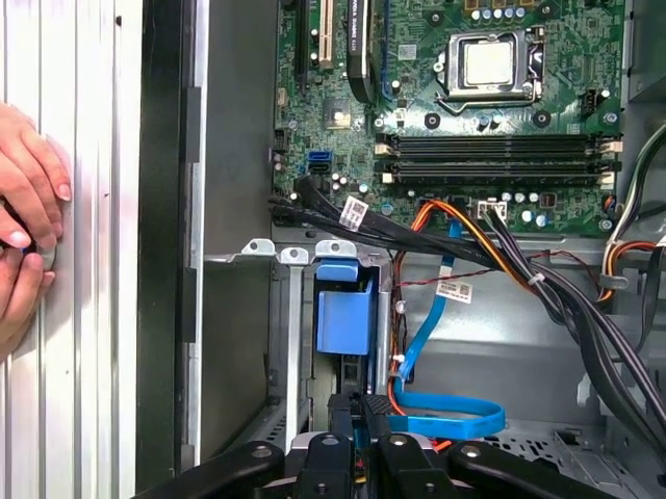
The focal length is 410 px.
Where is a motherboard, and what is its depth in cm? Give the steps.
Location: (475, 104)
Edge pixels: (274, 112), (620, 118)
Size in the image = √((620 − 274)² + (118 − 112)²) = 346 px
Actual size ≈ 24.6 cm
Depth = focal length × actual size ÷ size in the image = 410 × 24.6 ÷ 346 = 29.2 cm
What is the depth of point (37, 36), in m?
0.386
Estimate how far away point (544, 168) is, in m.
0.279
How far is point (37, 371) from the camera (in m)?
0.394
